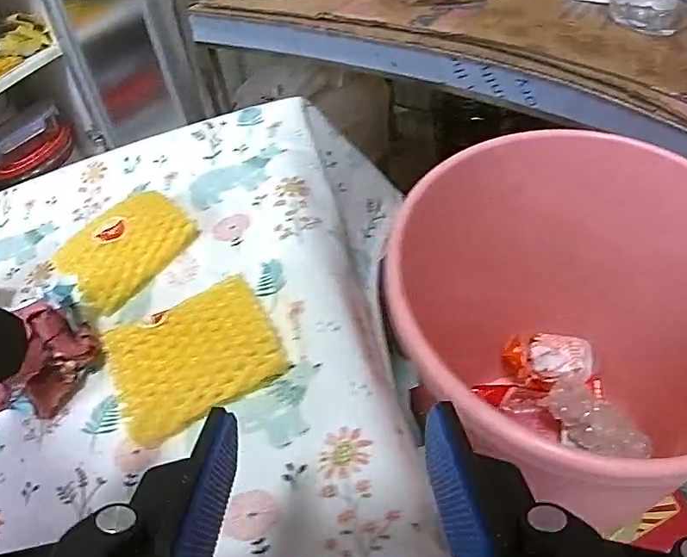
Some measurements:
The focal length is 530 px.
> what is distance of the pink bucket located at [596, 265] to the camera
13.3 inches
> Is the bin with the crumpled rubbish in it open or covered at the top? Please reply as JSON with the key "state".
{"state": "open"}
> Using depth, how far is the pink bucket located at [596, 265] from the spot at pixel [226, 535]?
11.4 inches
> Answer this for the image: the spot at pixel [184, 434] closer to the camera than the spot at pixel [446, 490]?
No
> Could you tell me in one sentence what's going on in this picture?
A gripper reaches over a table with a flowery, animal-patterned cloth holding two yellow foam-net sleeves and a crumpled reddish item, next to a pink bin with some discarded wrappers inside.
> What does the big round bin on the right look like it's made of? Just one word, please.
Plastic
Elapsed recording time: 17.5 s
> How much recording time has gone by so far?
17.5 seconds
